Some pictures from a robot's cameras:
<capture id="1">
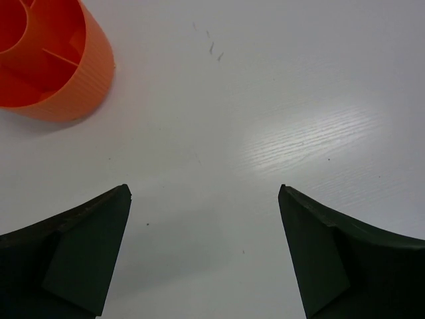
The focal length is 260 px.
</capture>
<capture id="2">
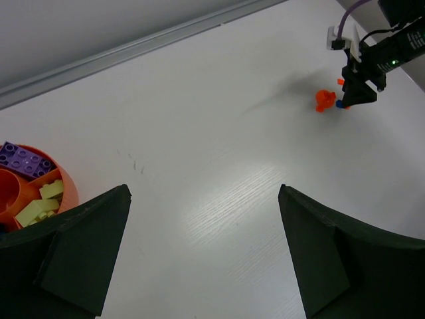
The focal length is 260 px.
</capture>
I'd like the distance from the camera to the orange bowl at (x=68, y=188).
0.367 metres

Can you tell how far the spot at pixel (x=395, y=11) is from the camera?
0.428 metres

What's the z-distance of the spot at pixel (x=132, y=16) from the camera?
0.550 metres

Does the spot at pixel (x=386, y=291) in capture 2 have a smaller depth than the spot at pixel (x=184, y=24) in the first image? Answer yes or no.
yes

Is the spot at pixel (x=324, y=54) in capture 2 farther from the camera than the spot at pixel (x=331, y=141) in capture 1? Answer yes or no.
yes

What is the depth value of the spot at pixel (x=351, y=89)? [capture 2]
0.531 metres

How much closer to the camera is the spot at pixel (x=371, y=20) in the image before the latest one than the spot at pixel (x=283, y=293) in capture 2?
0.095 metres

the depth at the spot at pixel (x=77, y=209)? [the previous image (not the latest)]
0.106 metres

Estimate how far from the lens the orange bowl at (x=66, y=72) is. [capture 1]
0.304 metres

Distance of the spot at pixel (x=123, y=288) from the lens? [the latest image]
0.406 metres

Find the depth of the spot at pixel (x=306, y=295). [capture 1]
0.108 metres

